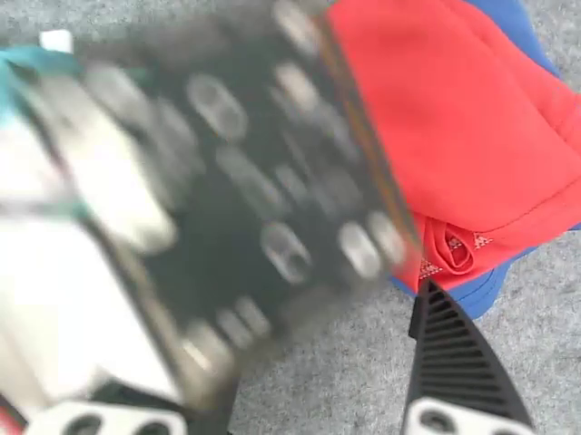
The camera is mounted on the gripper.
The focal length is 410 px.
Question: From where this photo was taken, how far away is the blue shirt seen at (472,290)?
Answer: 23.9 cm

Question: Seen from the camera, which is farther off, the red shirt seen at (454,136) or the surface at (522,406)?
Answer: The red shirt seen at (454,136)

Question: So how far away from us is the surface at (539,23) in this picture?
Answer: 26.1 cm

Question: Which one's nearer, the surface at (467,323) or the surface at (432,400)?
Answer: The surface at (432,400)

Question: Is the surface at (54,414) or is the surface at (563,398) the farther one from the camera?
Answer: The surface at (563,398)

